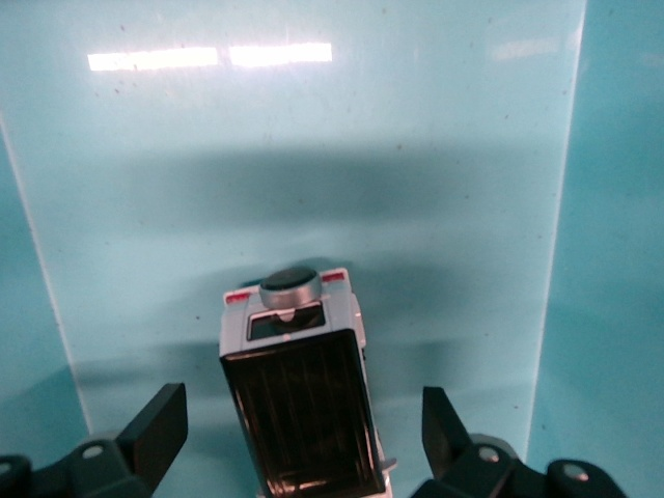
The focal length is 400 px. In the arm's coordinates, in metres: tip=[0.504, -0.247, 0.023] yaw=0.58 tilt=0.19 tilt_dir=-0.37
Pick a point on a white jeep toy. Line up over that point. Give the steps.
White jeep toy: pixel (301, 398)
Where the gripper would land: (308, 396)
Offset right in the picture: about -0.004 m
Offset up in the picture: about 0.019 m
Picture right, in the arm's axes = (cos(yaw), sin(yaw)) = (cos(0.58), sin(0.58)) = (0.836, 0.548)
Picture up, in the arm's axes = (-sin(yaw), cos(yaw)) = (-0.548, 0.836)
Move = offset right * picture right + offset up * picture up = -0.004 * (0.836, 0.548) + 0.019 * (-0.548, 0.836) = (-0.014, 0.014) m
New position = tip + move = (0.504, -0.247) + (-0.014, 0.014) = (0.490, -0.233) m
Length of the move = sqrt((-0.014)^2 + 0.014^2) = 0.01980 m
Lined up before moving (within 0.02 m)? 0.01980 < 0.02, so yes
